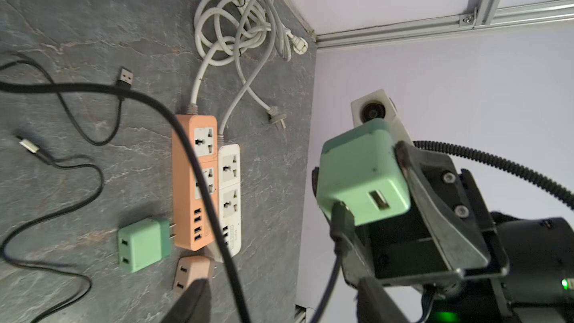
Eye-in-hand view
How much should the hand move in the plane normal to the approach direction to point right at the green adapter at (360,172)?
Shift it 36 mm right and 23 mm up.
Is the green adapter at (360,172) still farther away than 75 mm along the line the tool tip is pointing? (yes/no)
no
